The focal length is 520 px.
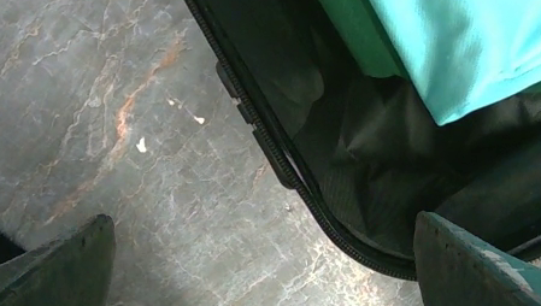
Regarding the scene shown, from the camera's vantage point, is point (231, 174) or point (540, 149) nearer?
point (540, 149)

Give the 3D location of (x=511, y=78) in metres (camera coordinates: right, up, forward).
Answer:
(0.118, 0.036, 0.255)

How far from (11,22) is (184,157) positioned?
0.17 meters

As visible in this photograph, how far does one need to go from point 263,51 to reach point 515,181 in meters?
0.15

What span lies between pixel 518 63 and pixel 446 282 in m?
0.17

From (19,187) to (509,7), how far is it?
35.3 cm

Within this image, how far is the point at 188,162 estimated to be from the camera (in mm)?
371

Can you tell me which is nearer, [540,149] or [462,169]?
[540,149]

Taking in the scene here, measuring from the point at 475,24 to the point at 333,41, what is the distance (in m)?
0.10

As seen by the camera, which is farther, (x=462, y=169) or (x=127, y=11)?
(x=127, y=11)

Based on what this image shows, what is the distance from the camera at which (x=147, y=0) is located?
1.202 ft

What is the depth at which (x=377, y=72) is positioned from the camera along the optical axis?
29.0 centimetres

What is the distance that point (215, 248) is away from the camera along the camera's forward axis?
1.223ft

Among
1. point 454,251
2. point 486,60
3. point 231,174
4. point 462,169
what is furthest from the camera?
point 231,174

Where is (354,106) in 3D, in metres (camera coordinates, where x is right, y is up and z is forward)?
(0.052, 0.029, 0.322)

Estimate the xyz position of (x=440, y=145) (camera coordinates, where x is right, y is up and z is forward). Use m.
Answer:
(0.103, 0.005, 0.317)

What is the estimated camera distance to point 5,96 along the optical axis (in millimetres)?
392

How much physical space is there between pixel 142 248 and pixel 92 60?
142 mm

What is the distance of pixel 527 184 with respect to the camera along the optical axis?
253 millimetres

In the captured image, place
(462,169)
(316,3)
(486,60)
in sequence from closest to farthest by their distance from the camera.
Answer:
(486,60) < (462,169) < (316,3)

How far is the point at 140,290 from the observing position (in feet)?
1.26

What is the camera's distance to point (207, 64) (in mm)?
363

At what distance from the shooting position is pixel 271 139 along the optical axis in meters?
0.24
